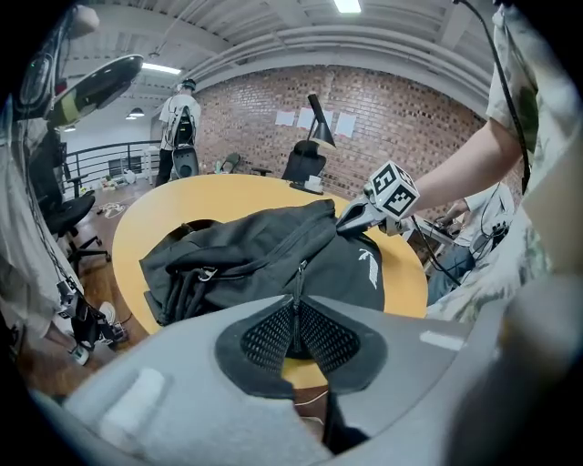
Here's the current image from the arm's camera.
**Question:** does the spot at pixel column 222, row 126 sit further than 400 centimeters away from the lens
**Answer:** no

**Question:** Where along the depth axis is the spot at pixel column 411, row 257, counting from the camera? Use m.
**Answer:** That's 0.362 meters.

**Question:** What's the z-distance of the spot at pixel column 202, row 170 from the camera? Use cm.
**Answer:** About 292.3 centimeters.

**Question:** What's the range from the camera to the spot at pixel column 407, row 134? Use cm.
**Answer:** Its depth is about 115.6 centimeters.

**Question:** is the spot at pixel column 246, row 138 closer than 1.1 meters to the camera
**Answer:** no

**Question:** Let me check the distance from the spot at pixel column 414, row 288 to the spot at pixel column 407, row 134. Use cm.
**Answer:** It's about 192.0 centimeters.

